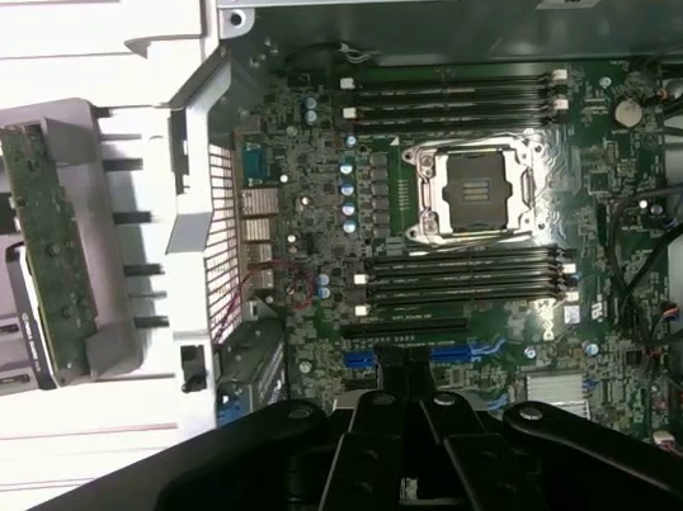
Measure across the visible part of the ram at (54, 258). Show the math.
Actual size ≈ 16.4 cm
Edges: (24, 126), (82, 374)
Apparent size = √((82 - 24)² + (374 - 126)²) = 255 px
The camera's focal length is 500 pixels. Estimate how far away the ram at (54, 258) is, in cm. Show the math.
Distance from the camera = focal length · actual size / apparent size = 500 · 16.4 / 255 = 32.2 cm
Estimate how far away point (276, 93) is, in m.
0.357
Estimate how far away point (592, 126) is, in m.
0.365
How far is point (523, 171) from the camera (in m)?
0.361
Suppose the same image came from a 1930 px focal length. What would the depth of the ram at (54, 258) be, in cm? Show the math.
Distance from the camera = focal length · actual size / apparent size = 1930 · 16.4 / 255 = 124.1 cm
